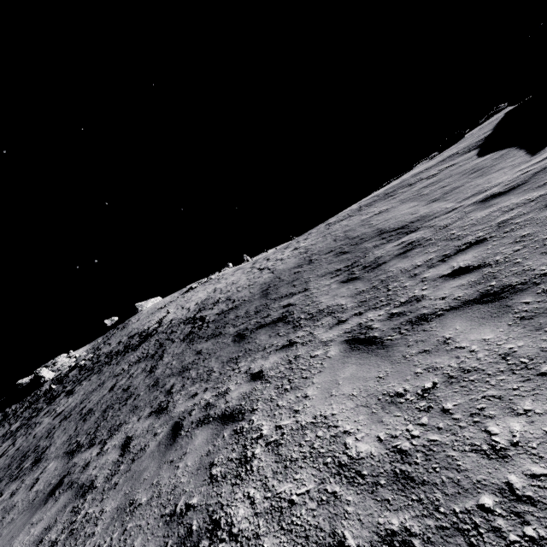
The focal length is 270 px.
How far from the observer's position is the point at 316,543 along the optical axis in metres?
1.88

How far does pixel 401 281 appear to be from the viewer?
565 cm

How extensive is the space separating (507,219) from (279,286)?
9025mm

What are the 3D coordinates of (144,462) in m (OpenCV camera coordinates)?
(-2.36, 3.47, 5.01)

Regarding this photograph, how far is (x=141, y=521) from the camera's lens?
3416 millimetres

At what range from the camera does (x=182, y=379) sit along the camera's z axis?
891 cm

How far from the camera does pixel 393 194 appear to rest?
19984mm

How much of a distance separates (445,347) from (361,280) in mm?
4577

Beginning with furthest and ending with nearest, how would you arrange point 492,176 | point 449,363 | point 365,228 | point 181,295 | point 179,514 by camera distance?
point 181,295, point 365,228, point 492,176, point 179,514, point 449,363

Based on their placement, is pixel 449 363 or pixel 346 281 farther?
pixel 346 281

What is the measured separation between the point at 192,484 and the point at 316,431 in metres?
1.81

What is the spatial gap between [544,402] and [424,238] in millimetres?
6015

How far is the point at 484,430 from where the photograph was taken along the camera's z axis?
191cm

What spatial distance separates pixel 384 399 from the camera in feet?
9.19

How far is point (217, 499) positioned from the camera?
9.45 feet

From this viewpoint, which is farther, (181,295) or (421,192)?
(181,295)

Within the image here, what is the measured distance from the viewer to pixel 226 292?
67.8ft

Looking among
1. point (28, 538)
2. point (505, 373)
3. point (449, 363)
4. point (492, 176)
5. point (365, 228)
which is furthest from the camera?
point (365, 228)

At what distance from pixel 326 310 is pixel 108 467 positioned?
6.04m

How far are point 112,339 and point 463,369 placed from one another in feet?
141

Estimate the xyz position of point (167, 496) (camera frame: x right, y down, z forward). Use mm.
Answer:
(-1384, 2895, 3557)

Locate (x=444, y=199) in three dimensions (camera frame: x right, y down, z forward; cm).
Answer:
(641, -276, 1023)

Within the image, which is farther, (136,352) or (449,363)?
(136,352)
